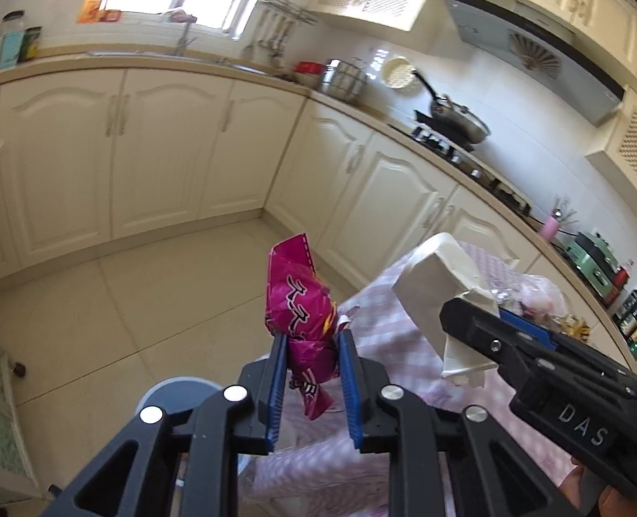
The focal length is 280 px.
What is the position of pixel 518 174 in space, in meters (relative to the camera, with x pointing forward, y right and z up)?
(1.187, 1.090, 0.470)

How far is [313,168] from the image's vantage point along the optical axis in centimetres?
131.4

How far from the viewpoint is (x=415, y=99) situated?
141.3 cm

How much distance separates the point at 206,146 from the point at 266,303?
109.4 cm

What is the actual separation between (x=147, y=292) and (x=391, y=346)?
976 mm

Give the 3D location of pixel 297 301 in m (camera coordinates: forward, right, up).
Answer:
(0.125, -0.009, -0.019)

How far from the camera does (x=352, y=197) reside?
1227mm

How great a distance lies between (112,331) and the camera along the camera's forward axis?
73.1 centimetres

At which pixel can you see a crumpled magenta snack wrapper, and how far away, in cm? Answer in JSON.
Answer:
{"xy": [300, 301], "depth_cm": 12.5}

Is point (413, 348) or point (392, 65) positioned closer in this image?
point (413, 348)

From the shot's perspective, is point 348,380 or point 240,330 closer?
point 348,380

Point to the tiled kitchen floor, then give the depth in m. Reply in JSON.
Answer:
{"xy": [128, 311], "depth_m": 0.820}

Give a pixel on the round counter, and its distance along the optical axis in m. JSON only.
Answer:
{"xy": [403, 342], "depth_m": 0.263}

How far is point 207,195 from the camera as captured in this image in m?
1.201

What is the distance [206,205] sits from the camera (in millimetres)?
1229

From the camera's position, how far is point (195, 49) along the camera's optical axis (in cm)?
107.7

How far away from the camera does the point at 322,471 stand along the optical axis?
259 mm

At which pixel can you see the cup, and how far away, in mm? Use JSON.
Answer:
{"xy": [440, 292], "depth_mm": 143}

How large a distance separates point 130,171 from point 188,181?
28.1 cm

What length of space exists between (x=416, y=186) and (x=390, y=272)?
0.824 m

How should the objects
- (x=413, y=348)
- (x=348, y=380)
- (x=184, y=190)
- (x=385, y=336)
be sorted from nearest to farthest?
1. (x=348, y=380)
2. (x=413, y=348)
3. (x=385, y=336)
4. (x=184, y=190)
